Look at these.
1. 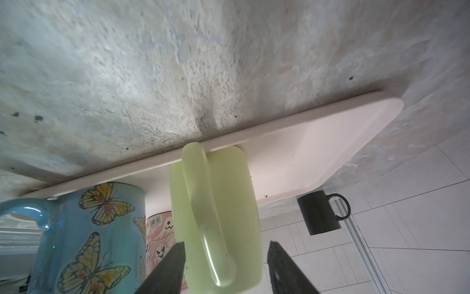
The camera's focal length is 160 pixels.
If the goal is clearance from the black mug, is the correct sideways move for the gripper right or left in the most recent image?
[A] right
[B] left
[B]
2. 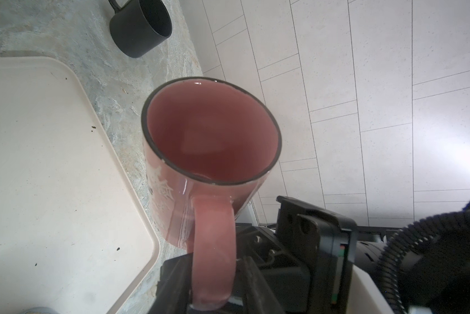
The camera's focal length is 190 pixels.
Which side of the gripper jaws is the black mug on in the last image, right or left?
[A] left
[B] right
[A]
